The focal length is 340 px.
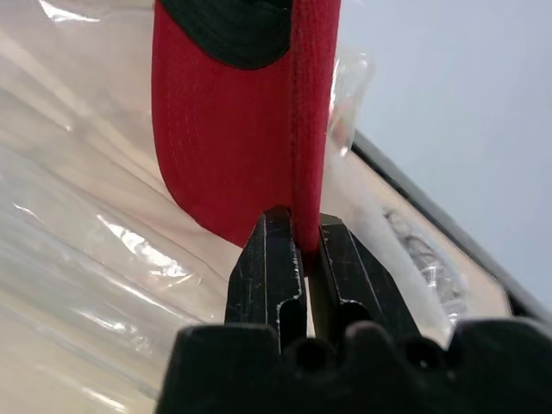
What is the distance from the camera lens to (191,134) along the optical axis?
7.21 inches

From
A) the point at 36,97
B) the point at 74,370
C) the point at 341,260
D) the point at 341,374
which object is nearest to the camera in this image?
the point at 341,374

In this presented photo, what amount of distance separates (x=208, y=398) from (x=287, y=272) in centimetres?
2.9

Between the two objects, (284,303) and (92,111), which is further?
(92,111)

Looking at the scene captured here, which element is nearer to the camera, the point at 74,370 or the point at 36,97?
the point at 74,370

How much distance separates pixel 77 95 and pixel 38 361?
215 millimetres

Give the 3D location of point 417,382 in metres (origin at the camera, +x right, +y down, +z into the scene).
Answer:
(0.021, 0.026, 0.050)

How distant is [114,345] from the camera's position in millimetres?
190

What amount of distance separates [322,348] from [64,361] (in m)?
0.17

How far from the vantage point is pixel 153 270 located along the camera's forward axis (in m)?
0.23

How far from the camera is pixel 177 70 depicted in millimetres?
179

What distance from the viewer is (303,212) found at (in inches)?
2.99

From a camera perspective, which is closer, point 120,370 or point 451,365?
point 451,365

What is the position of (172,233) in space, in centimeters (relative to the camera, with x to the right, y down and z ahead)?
(-7.5, 2.0, 25.8)

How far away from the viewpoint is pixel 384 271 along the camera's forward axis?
0.07 meters

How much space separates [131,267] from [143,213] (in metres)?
0.05

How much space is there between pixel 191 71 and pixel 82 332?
0.503 feet

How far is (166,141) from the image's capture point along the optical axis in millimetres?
195

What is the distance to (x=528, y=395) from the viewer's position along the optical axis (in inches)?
1.84

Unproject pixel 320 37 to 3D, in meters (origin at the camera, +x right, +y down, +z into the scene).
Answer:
(0.009, -0.031, 0.063)

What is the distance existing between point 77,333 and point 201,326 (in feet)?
0.53

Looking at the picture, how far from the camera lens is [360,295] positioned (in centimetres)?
6.6

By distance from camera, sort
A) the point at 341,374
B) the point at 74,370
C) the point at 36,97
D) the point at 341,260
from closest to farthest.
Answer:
the point at 341,374
the point at 341,260
the point at 74,370
the point at 36,97
